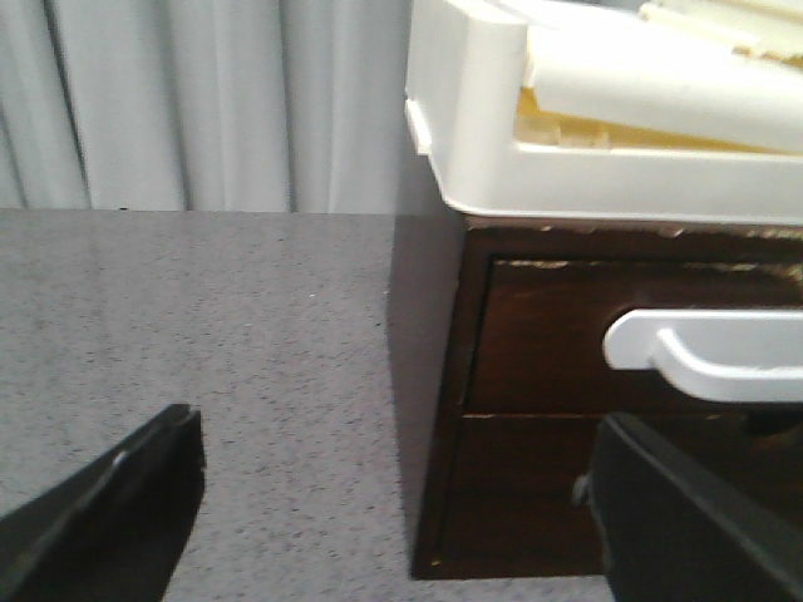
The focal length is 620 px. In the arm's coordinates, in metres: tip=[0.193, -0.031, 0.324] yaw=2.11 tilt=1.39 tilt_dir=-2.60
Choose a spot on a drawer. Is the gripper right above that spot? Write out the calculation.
Drawer: pixel (550, 310)
Going straight down, the gripper lands: below the picture
Error right in the picture ≈ 0.066 m
Error up in the picture ≈ 0.135 m
Picture right, in the arm's axes = (cos(yaw), sin(yaw)) = (cos(2.11), sin(2.11)) = (-0.513, 0.858)
Picture up, in the arm's axes = (-sin(yaw), cos(yaw)) = (-0.858, -0.513)
Move = error right × picture right + error up × picture up = 0.066 × (-0.513, 0.858) + 0.135 × (-0.858, -0.513) = (-0.150, -0.013) m
Goal = tip + move = (0.193, -0.031) + (-0.150, -0.013) = (0.043, -0.044) m
Distance to move = √((-0.150)² + (-0.013)²) = 0.151 m
Lined up (within 0.02 m)? 0.151 ≥ 0.02, so no
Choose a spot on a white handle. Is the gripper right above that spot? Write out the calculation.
White handle: pixel (715, 354)
Going straight down, the gripper lands: below the picture
Error right in the picture ≈ 0.140 m
Error up in the picture ≈ 0.133 m
Picture right, in the arm's axes = (cos(yaw), sin(yaw)) = (cos(2.11), sin(2.11)) = (-0.513, 0.858)
Picture up, in the arm's axes = (-sin(yaw), cos(yaw)) = (-0.858, -0.513)
Move = error right × picture right + error up × picture up = 0.140 × (-0.513, 0.858) + 0.133 × (-0.858, -0.513) = (-0.186, 0.052) m
Goal = tip + move = (0.193, -0.031) + (-0.186, 0.052) = (0.007, 0.021) m
Distance to move = √((-0.186)² + 0.052²) = 0.193 m
Lined up (within 0.02 m)? 0.193 ≥ 0.02, so no
